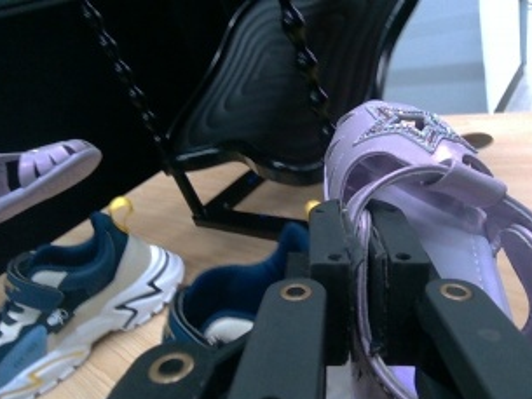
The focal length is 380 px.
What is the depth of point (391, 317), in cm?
7.7
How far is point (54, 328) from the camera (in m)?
0.323
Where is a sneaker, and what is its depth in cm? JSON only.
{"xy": [88, 290], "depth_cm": 33.3}
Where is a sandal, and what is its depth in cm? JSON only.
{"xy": [0, 182], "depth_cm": 41.1}
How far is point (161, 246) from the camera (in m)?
0.487
